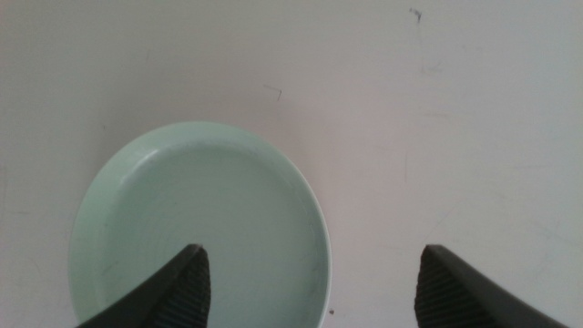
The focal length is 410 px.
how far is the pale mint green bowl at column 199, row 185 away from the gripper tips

approx 0.193 meters

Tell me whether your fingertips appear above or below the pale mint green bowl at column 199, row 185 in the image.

below

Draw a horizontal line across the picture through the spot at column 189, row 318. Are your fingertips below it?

no

